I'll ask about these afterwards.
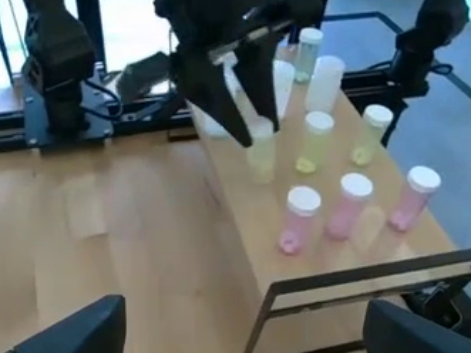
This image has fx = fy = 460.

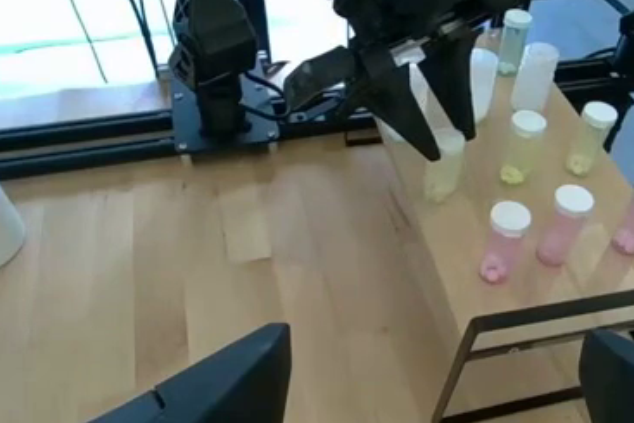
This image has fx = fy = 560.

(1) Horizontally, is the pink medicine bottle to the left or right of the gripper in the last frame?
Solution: right
